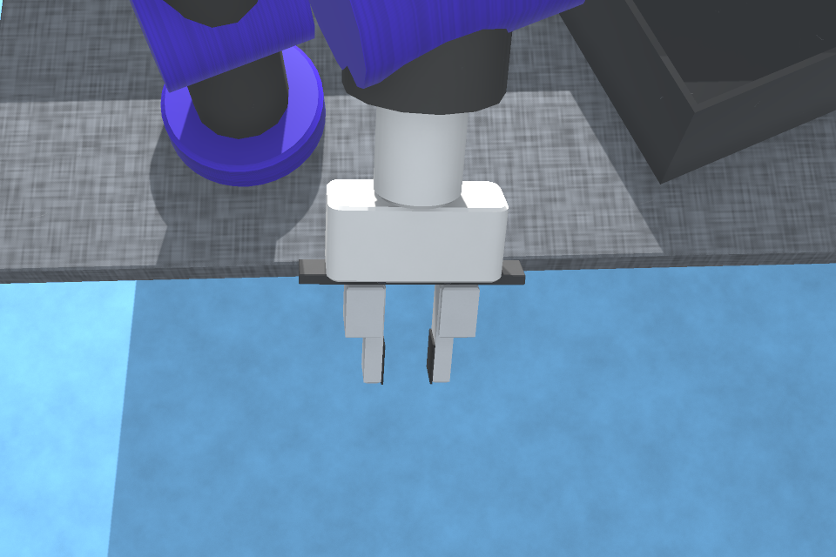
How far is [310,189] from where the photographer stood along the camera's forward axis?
92.7 centimetres

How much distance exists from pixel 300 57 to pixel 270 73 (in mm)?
93

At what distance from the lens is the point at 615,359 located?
5.159ft

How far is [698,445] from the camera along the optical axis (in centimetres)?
152.9

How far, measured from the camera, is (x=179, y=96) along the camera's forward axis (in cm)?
91.8

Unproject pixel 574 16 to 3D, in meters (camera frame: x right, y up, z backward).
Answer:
(0.136, 0.227, -0.962)

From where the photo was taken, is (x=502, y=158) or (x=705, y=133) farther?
(x=502, y=158)

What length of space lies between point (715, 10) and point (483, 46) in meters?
0.567

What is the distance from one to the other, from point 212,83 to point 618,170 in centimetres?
34.5

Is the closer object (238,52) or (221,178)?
(238,52)

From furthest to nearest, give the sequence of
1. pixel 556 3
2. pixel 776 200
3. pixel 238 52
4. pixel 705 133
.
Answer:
pixel 776 200 > pixel 705 133 > pixel 238 52 > pixel 556 3

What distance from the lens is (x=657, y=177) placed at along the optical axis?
0.932 meters

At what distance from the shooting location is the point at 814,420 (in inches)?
60.73

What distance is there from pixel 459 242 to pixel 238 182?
1.320 ft

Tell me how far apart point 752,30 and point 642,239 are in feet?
0.758

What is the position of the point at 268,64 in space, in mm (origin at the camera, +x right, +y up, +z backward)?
(-112, 161, -834)

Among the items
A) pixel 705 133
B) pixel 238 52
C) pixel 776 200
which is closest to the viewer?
pixel 238 52

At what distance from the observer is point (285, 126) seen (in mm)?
909

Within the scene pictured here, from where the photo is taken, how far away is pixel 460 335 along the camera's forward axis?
0.589 m

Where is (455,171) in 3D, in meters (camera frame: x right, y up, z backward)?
(0.018, 0.052, -0.540)

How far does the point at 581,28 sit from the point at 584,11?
23mm

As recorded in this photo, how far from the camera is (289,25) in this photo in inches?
30.38

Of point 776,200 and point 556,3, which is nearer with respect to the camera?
point 556,3
